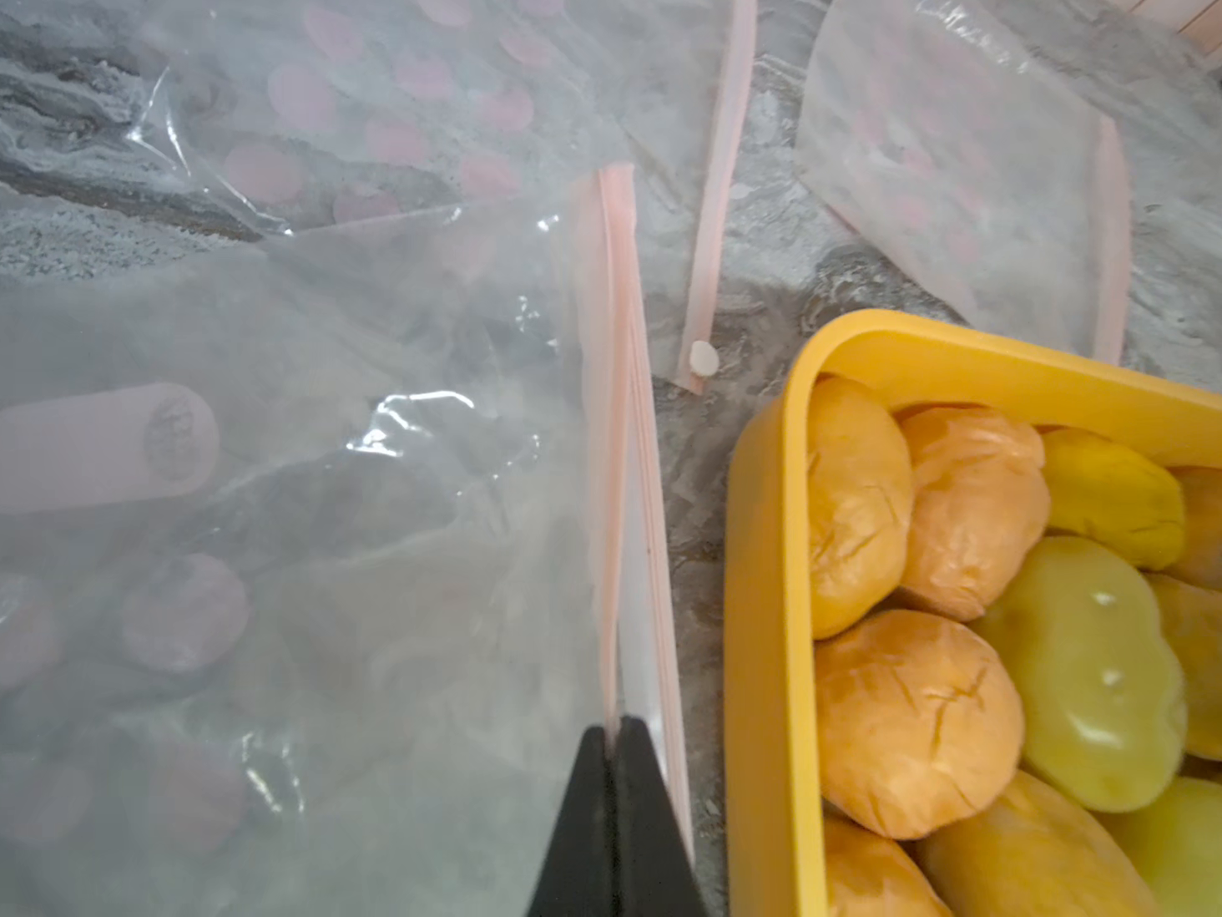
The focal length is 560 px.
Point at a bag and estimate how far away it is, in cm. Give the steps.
Position in the image: (955, 149)
Opposite edges: (820, 29), (1127, 303)
Apparent size = sqrt((1127 - 820)^2 + (303 - 29)^2) = 411 px
Real size ≈ 25.1 cm
Depth = focal length * real size / apparent size = 560 * 25.1 / 411 = 34.2 cm
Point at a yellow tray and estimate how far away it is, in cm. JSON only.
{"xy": [916, 358], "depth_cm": 20.4}
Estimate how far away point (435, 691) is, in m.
0.183
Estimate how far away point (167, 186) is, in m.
0.203
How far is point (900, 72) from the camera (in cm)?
35.8
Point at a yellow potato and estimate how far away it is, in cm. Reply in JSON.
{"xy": [860, 473], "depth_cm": 18.1}
